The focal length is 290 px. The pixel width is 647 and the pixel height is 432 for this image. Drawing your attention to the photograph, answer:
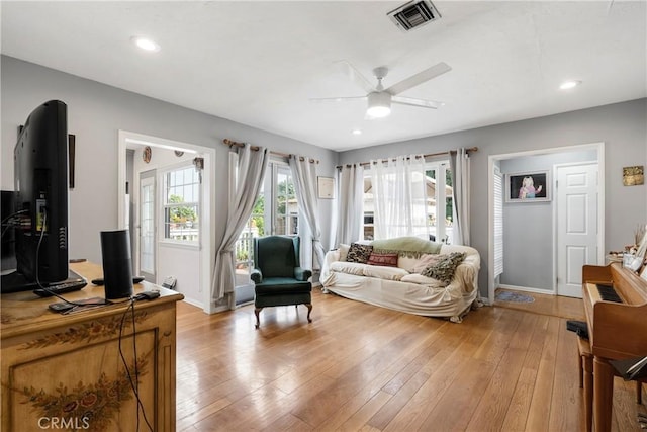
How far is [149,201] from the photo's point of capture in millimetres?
5203

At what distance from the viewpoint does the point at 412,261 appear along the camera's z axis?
177 inches

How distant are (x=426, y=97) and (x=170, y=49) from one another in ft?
8.16

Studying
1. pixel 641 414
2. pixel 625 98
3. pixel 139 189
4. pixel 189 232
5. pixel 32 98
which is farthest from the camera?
pixel 139 189

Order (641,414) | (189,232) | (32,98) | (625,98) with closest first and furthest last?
1. (641,414)
2. (32,98)
3. (625,98)
4. (189,232)

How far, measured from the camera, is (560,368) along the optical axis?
2400 mm

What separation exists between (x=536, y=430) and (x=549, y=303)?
325 centimetres

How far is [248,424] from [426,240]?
358 cm

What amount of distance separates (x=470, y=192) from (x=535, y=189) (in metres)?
1.43

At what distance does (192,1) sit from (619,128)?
176 inches

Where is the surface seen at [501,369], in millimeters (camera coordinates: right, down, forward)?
(1463, 1260, 2406)

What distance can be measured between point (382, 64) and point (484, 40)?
2.50 ft

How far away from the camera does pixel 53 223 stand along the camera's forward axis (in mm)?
1091

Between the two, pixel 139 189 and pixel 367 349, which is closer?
pixel 367 349

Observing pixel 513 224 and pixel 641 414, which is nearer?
pixel 641 414

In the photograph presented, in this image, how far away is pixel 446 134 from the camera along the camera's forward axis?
4.59 metres

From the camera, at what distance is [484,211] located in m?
4.24

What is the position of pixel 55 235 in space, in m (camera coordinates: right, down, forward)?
(-1.00, 0.07, 1.10)

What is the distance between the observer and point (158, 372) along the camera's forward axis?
3.88ft

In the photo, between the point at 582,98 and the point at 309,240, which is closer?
the point at 582,98

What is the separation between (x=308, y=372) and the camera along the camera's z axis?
2.36 meters

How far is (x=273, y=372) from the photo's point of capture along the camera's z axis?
2.35 m

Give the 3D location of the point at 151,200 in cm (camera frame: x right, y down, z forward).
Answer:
(-301, -27, 513)
